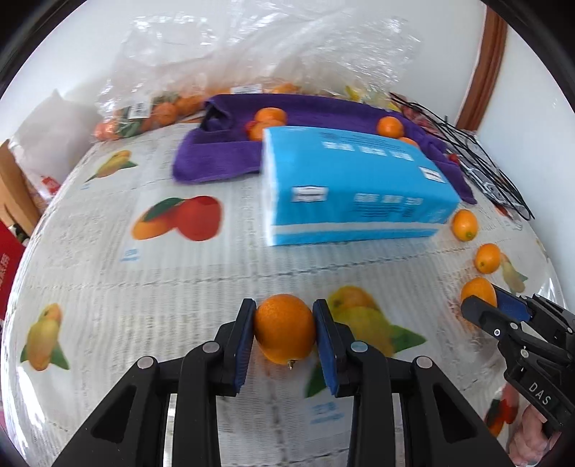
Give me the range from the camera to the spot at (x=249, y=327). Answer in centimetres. About 9.3 centimetres.
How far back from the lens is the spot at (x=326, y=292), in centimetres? Approximately 14.1 centimetres.
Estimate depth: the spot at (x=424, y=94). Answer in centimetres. It's roughly 40.6 centimetres from the lens.
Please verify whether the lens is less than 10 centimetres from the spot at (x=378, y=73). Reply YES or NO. NO
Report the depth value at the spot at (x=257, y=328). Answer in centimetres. That's 9.7 centimetres.
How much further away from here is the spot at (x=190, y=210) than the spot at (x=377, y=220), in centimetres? That's about 2.7 centimetres.
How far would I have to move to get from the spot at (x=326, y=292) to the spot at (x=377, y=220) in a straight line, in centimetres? 6.3 centimetres
